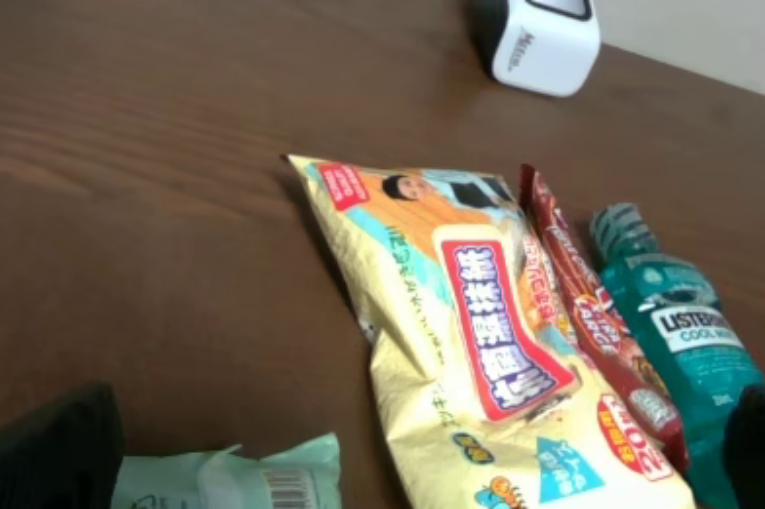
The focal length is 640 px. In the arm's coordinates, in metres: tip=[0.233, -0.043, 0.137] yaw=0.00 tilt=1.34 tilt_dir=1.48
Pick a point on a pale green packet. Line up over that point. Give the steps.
Pale green packet: at (213, 498)
Spot straight below the gripper: below the picture
Error right in the picture ≈ -0.017 m
Error up in the picture ≈ 0.036 m
Picture right, in the arm's axes = (cos(yaw), sin(yaw)) = (cos(0.00), sin(0.00)) = (1.000, 0.000)
Picture up, in the arm's axes = (-sin(yaw), cos(yaw)) = (0.000, 1.000)
Move = error right × picture right + error up × picture up = -0.017 × (1.000, 0.000) + 0.036 × (0.000, 1.000) = (-0.017, 0.036) m
New position = tip + move = (0.233, -0.043) + (-0.017, 0.036) = (0.216, -0.007) m
Length of the move = √((-0.017)² + 0.036²) = 0.040 m
Already lined up (within 0.02 m)? 0.040 ≥ 0.02, so no
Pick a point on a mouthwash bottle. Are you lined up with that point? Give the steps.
Mouthwash bottle: at (660, 289)
Spot straight below the gripper: below the picture
Error right in the picture ≈ 0.183 m
Error up in the picture ≈ 0.177 m
Picture right, in the arm's axes = (cos(yaw), sin(yaw)) = (cos(0.00), sin(0.00)) = (1.000, 0.000)
Picture up, in the arm's axes = (-sin(yaw), cos(yaw)) = (0.000, 1.000)
Move = error right × picture right + error up × picture up = 0.183 × (1.000, 0.000) + 0.177 × (0.000, 1.000) = (0.183, 0.177) m
New position = tip + move = (0.233, -0.043) + (0.183, 0.177) = (0.416, 0.134) m
Length of the move = √(0.183² + 0.177²) = 0.255 m
Lined up (within 0.02 m)? 0.255 ≥ 0.02, so no
